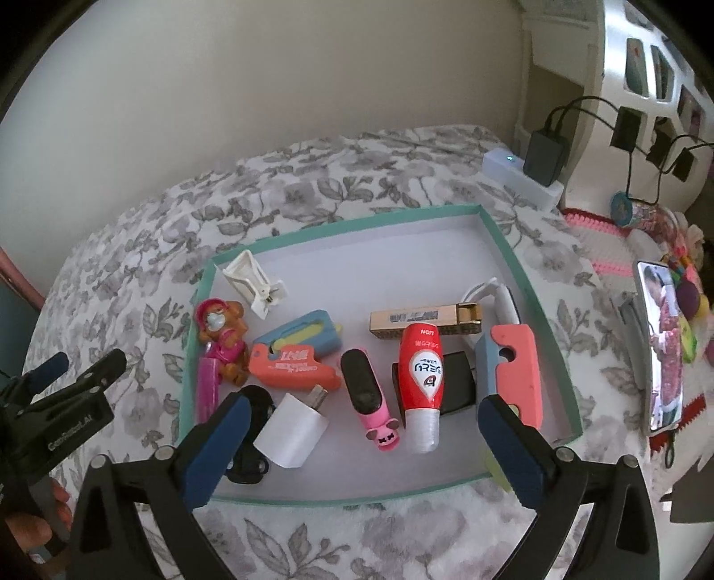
how much deeper in the frame is the white clip at (252, 283) than pixel (476, 479)
Tell me briefly.
About 0.079 m further away.
depth from camera for the white charger at (292, 433)
Tell me briefly.
Roughly 0.147 m from the viewpoint.
The red bottle at (421, 379) nearer to the lens than pixel (455, 126)? Yes or no?
Yes.
